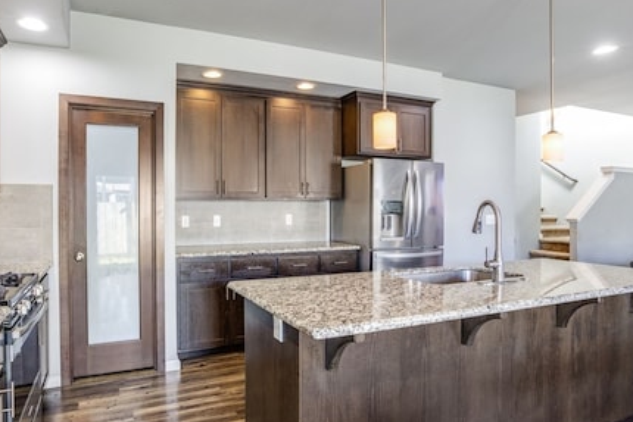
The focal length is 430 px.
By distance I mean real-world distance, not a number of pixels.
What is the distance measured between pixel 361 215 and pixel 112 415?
8.72 ft

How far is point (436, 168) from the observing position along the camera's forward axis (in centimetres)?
446

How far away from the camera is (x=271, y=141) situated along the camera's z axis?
13.4ft

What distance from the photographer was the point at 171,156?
3.25m

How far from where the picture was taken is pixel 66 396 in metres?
2.75

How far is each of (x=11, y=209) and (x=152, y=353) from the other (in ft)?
4.79

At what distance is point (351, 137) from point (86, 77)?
8.03 feet

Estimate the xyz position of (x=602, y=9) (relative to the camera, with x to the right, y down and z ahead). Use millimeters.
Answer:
(2081, -1481, 3434)

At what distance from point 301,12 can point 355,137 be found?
142 centimetres

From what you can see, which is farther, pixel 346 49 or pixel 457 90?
pixel 457 90

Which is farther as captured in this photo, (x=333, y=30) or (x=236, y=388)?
(x=333, y=30)

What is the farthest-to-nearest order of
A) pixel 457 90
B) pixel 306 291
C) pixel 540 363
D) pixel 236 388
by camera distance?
pixel 457 90, pixel 236 388, pixel 540 363, pixel 306 291

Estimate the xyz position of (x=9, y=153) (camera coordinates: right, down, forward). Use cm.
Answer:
(-210, -39, 276)

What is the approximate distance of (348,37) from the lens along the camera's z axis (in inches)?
146

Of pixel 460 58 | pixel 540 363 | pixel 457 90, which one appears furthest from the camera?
pixel 457 90

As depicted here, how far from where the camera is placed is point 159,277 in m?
3.21

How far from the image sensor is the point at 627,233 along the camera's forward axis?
742cm

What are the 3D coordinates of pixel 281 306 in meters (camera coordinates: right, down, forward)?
(-0.14, 0.36, 1.63)

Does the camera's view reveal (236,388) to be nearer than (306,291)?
No

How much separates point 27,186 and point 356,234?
9.27ft

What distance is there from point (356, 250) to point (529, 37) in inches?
93.1

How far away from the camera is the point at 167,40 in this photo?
3280mm

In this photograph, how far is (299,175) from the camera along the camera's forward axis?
4.26m
